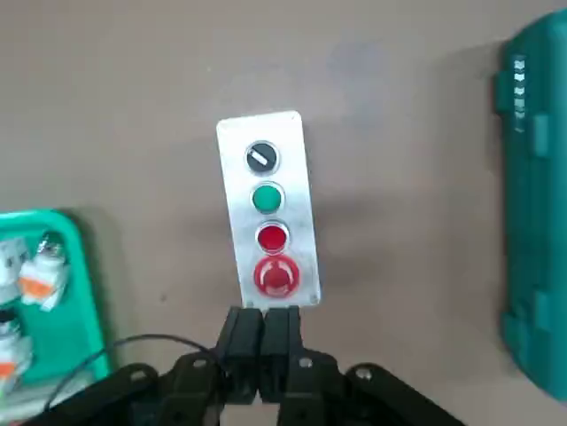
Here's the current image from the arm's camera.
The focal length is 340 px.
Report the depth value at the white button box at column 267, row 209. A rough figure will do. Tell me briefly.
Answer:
28 centimeters, roughly.
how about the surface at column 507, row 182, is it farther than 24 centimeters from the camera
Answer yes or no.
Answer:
yes
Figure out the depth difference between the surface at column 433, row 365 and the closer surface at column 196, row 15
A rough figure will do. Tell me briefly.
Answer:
6 centimeters farther.
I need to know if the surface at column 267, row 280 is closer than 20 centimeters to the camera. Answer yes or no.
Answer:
no
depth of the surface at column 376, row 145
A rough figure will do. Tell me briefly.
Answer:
Roughly 35 centimeters from the viewpoint.
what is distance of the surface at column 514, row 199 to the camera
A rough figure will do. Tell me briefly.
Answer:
33 centimeters.
